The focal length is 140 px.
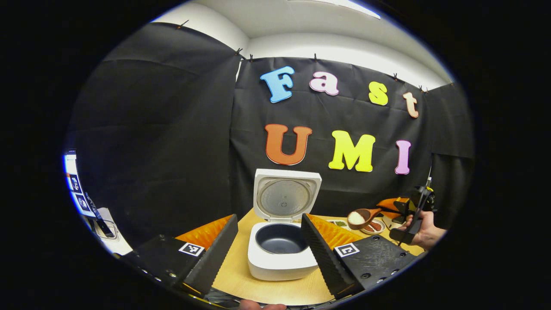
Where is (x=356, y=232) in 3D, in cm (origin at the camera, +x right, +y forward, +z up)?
(44.9, 54.5, -47.3)

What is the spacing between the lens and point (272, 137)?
930 mm

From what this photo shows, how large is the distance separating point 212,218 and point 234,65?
1.326 metres

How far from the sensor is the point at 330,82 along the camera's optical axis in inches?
32.14

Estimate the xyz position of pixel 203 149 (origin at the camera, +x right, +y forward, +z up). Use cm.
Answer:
(-42.4, 73.8, 4.6)

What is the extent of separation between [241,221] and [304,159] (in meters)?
0.589

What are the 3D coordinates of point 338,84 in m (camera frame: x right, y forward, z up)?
(0.478, 0.806, 0.606)

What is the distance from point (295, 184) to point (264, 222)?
0.695 ft

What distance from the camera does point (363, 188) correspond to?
796 millimetres

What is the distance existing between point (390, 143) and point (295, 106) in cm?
76.6

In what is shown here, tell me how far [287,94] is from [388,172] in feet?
3.211

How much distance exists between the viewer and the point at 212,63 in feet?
2.099

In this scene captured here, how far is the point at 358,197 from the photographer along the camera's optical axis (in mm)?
802

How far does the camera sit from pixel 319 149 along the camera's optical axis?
2.883 feet

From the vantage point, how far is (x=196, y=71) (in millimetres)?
560

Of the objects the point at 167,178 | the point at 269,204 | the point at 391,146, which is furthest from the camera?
the point at 391,146

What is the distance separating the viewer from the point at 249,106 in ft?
3.056

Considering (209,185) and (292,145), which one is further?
(292,145)

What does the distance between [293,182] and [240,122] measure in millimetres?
688

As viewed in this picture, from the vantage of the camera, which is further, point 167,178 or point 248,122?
point 248,122

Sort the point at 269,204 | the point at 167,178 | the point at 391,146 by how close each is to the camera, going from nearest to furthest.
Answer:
the point at 269,204 < the point at 167,178 < the point at 391,146

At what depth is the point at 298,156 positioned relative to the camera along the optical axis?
90.6 centimetres

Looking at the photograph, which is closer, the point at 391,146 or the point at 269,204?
the point at 269,204
